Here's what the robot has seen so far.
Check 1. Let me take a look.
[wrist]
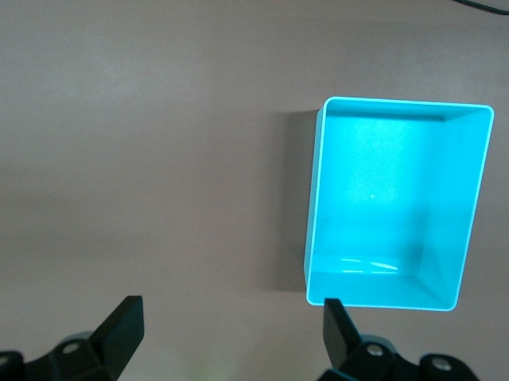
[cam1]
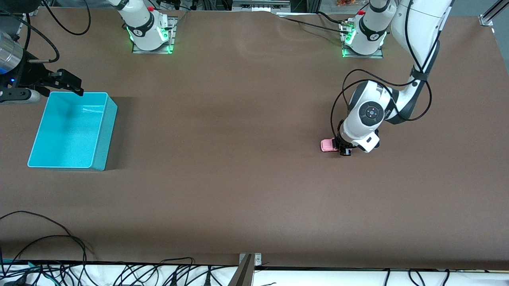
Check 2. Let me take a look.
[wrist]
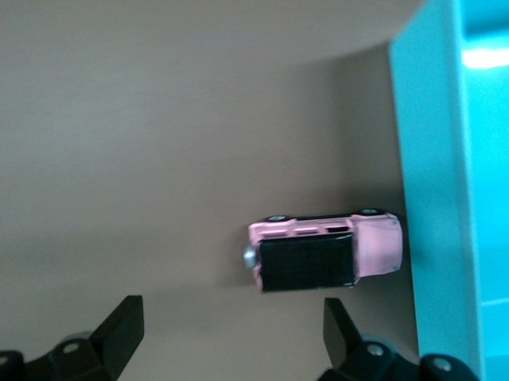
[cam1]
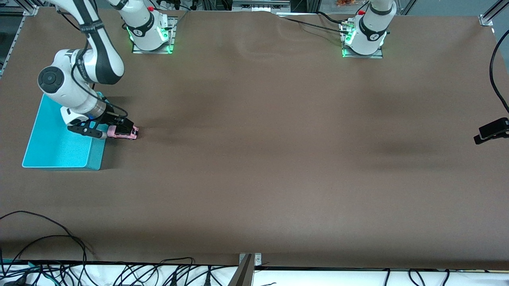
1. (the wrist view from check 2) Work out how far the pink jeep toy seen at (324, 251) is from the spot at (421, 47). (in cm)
Around 12.7 centimetres, point to point.
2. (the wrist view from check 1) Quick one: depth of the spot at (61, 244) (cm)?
About 51.7 centimetres.
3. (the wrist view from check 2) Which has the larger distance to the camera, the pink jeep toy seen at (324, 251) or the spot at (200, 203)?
It would be the spot at (200, 203).
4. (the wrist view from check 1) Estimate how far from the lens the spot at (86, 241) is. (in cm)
Somewhere near 51.5 centimetres.
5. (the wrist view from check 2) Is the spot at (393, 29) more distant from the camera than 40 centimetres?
No
